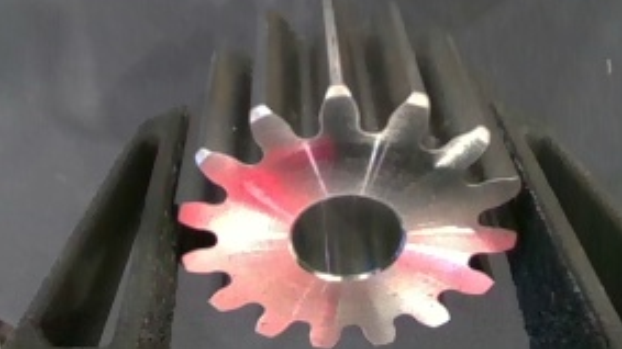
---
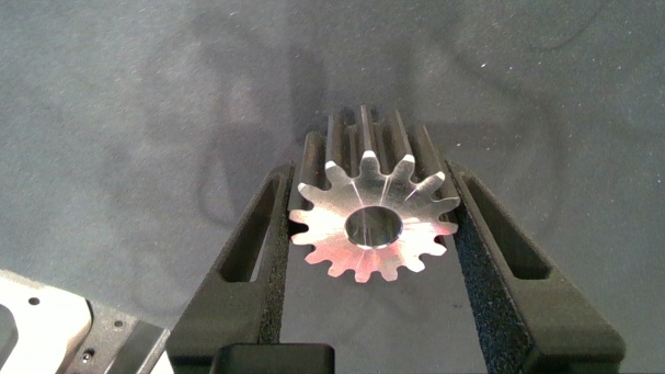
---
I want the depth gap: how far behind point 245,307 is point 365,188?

~0.024 metres

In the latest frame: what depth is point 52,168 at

~0.147 metres

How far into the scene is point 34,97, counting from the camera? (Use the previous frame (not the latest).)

~0.177 metres

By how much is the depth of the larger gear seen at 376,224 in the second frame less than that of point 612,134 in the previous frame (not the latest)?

0.077 metres

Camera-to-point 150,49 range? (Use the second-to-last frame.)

~0.169 metres

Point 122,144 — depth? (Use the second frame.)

~0.140 metres

